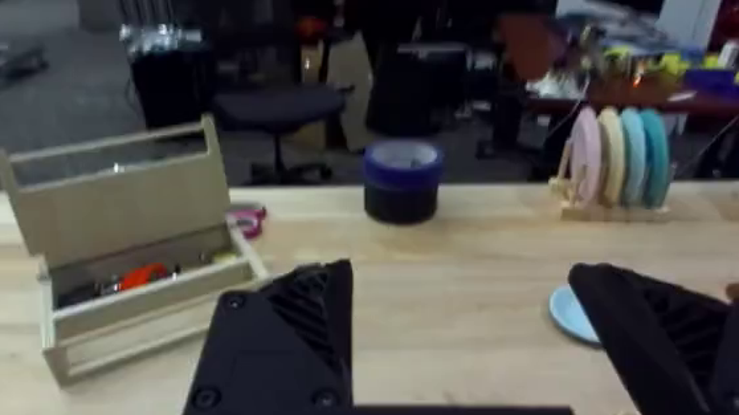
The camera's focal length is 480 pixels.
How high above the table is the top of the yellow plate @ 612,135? Its top is 12.2 cm up.
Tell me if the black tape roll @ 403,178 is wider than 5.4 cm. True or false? true
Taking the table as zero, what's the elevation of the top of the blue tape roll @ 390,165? Its top is 7.8 cm up.
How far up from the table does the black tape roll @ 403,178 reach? Its top is 7.8 cm up.
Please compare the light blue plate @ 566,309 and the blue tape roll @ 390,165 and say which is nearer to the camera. It's the light blue plate.
